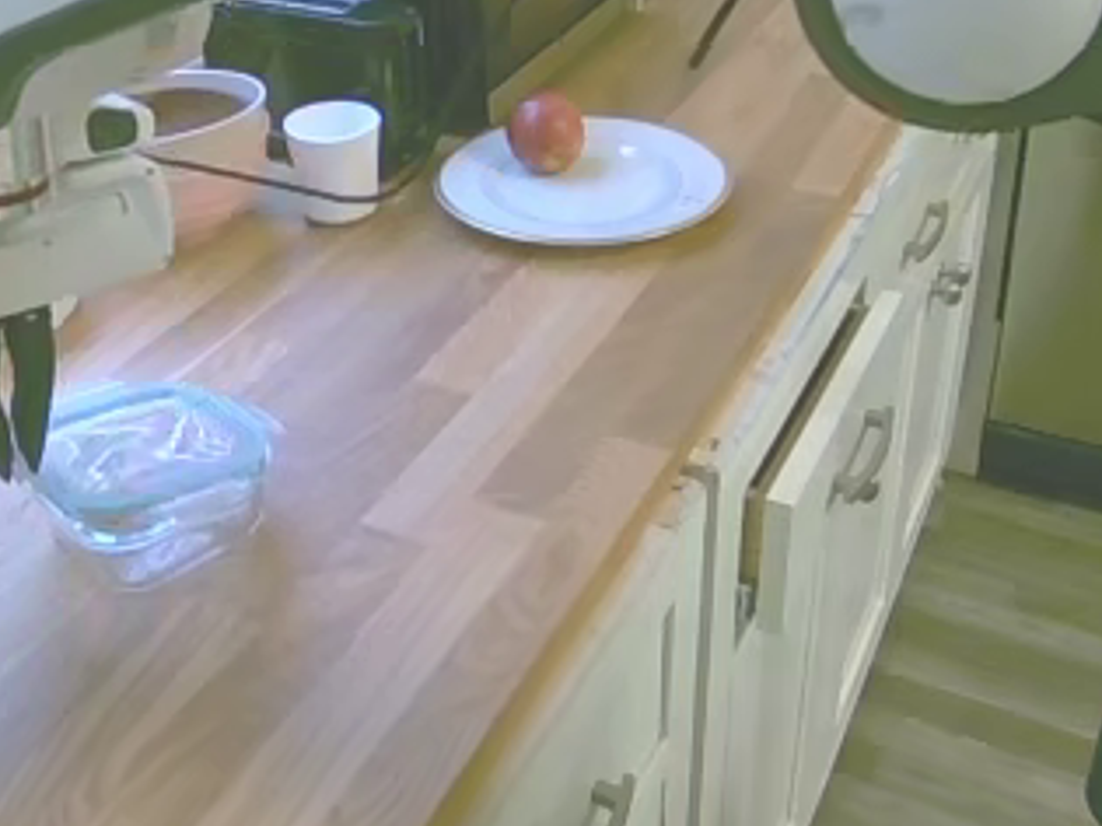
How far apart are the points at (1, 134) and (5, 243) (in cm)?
7.0
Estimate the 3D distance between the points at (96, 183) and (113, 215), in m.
0.022
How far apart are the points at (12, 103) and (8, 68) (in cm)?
2.9
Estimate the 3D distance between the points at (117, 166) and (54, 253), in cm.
5.7
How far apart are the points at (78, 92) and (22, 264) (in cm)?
16.3
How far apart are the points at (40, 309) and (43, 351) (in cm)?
2.5
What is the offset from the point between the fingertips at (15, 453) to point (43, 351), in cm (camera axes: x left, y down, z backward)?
-2.0, -5.8, 1.8
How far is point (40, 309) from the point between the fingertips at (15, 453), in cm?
8.8
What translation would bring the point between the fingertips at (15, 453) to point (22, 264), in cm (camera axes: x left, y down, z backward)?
-1.7, -10.7, 4.7
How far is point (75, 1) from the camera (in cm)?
50.1
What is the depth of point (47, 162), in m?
0.693
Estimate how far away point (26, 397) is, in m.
0.753
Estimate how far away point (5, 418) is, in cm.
74.9
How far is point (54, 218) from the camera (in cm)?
73.1
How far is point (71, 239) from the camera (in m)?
0.738
